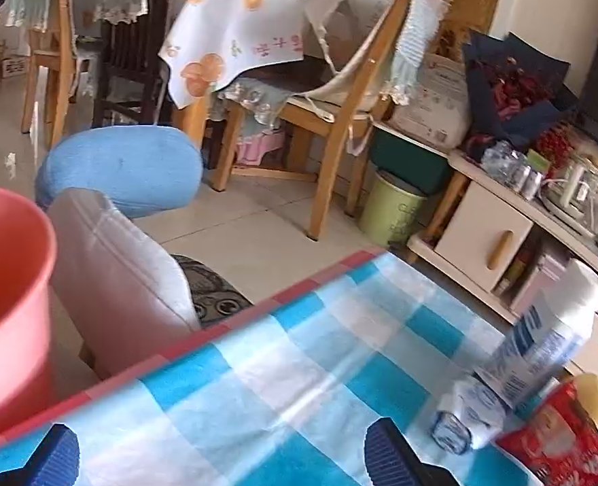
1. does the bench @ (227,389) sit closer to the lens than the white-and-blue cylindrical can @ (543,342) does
Yes
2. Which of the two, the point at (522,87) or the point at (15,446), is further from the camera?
The point at (522,87)
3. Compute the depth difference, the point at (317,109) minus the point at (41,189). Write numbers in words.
Eighty-two centimetres
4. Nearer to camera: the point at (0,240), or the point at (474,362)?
The point at (0,240)
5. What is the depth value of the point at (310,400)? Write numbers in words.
Twenty-five centimetres
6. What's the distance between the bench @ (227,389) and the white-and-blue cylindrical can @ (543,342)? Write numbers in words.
Twenty-four centimetres
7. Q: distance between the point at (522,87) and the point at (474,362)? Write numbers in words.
One hundred twenty centimetres
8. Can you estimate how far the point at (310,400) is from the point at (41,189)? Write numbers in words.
Forty-one centimetres
